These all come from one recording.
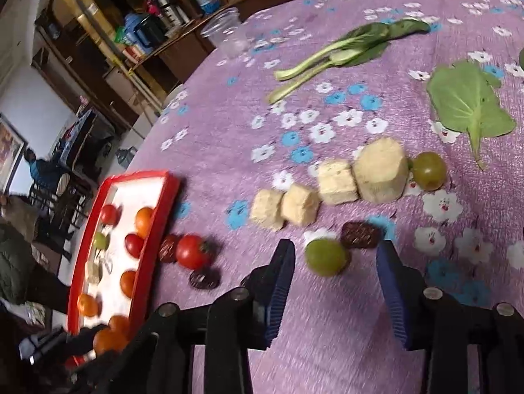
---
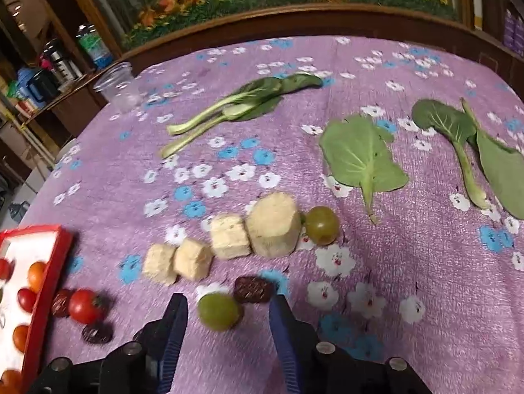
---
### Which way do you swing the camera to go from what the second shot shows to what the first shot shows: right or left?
Left

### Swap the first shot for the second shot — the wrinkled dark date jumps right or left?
Left

